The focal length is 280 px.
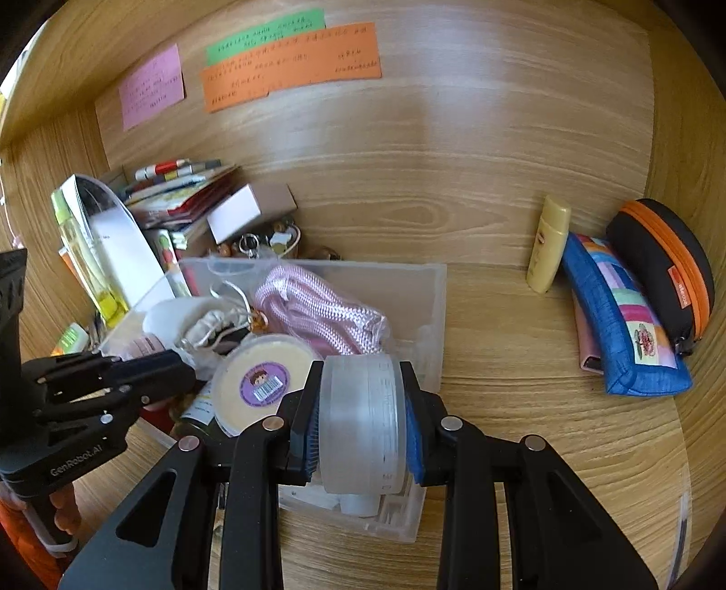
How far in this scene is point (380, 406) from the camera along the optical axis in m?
0.095

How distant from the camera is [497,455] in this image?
2.65 inches

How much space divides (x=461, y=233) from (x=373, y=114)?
0.523 feet

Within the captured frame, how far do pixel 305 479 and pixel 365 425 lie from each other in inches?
1.26

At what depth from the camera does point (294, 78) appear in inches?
8.43

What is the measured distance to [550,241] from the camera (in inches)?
8.75

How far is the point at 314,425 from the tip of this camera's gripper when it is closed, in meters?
0.046

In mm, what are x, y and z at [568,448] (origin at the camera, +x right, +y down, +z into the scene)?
(152, 106, 139)

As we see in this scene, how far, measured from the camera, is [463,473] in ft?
0.187

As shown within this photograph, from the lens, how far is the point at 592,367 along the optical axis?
17.7cm

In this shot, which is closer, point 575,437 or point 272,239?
point 575,437

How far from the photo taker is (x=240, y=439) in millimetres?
69

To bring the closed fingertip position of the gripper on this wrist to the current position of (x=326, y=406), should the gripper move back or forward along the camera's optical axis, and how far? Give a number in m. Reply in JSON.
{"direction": "back", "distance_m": 0.035}

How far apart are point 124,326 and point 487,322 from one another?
0.335 m

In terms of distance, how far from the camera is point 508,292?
27.2 centimetres

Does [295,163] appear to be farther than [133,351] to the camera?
Yes

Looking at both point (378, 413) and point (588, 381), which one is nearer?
point (378, 413)

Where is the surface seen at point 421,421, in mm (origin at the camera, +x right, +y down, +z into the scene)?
(20, 38, 81)

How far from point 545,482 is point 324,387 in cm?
8.0

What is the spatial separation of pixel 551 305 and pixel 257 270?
11.42 inches

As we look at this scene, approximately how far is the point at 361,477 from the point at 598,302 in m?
0.220

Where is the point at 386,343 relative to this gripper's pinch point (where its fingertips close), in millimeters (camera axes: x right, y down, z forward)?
(15, -13, 29)

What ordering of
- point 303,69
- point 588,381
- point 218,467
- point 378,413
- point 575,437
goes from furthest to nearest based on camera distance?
point 303,69, point 588,381, point 575,437, point 378,413, point 218,467

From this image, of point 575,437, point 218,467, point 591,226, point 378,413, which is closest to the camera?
point 218,467

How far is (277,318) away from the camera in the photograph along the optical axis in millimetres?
200

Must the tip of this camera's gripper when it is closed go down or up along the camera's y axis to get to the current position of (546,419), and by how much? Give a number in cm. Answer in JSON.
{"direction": "down", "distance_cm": 5.2}

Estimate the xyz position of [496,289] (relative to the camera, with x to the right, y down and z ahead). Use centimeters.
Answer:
(15.0, -1.3, 27.9)
